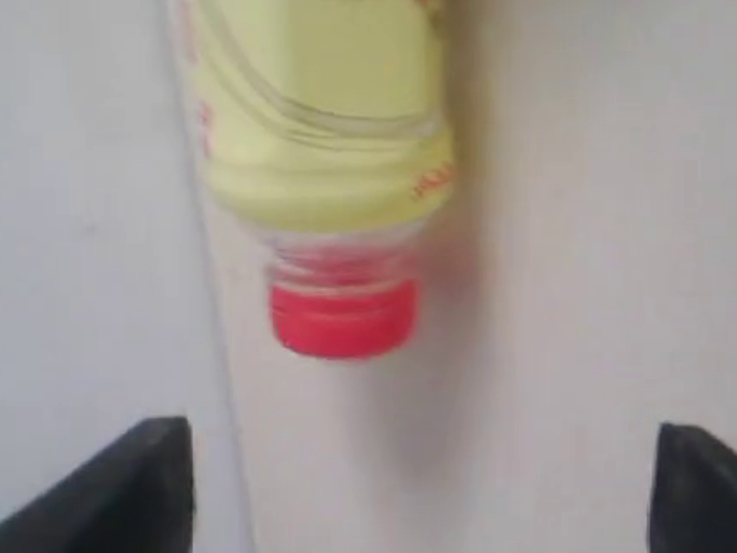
nearer to lens (pixel (295, 243) / pixel (24, 354)) = Pixel (295, 243).
nearer to lens (pixel (461, 381) / pixel (110, 164)) = Pixel (461, 381).
nearer to lens (pixel (179, 430) / pixel (319, 545)) = Pixel (179, 430).
depth to pixel (246, 453) = 13.7 inches.
